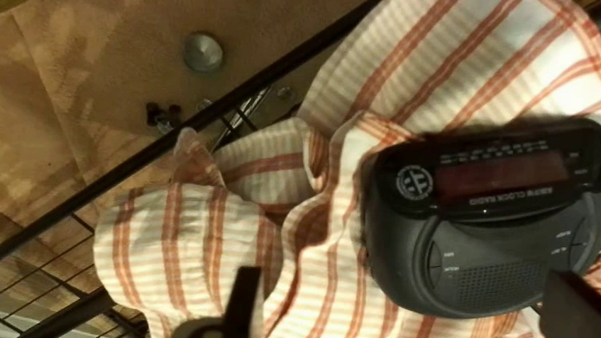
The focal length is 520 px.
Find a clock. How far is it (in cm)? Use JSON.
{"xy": [490, 223], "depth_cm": 26.5}
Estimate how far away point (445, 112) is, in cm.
27.7
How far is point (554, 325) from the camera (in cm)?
15.2
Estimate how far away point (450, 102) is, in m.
0.276
